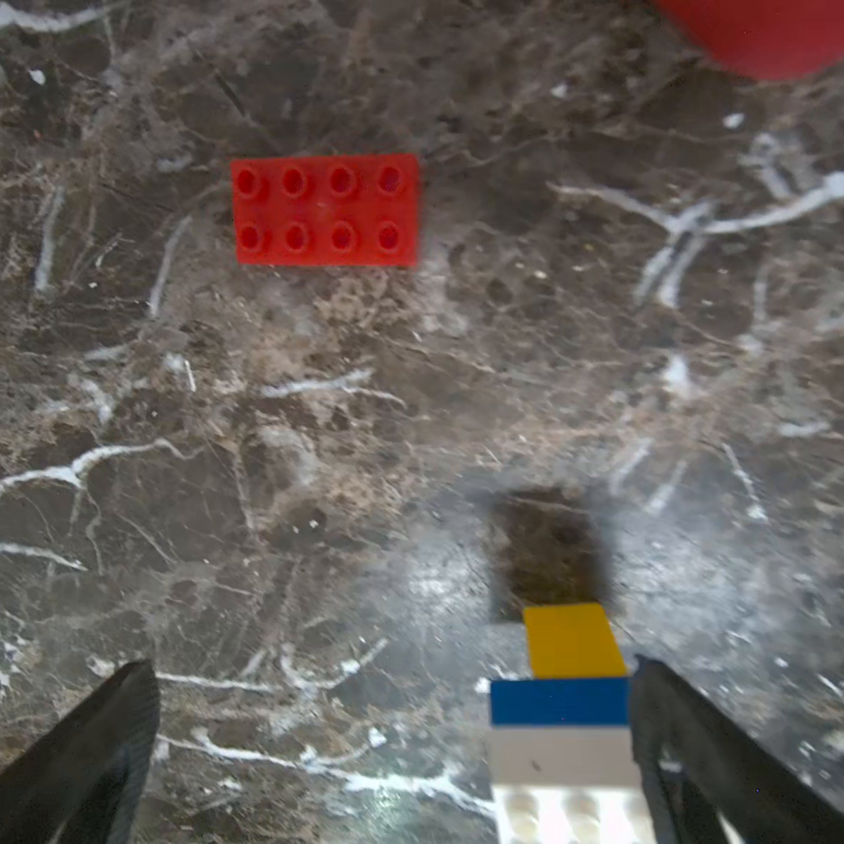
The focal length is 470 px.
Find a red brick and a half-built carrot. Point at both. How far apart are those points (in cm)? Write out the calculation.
Red brick: at (325, 211), depth ≈ 15.8 cm
Half-built carrot: at (563, 701), depth ≈ 15.5 cm
Gap in the image plane ≈ 17.1 cm
Depth gap = 15.8 - 15.5 = 0.3 cm
Total distance = √(gap in the image plane² + depth gap²) = √(17.1² + 0.3²) = 17.1 cm
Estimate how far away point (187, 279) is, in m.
0.192
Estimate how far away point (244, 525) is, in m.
0.216
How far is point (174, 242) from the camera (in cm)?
18.9
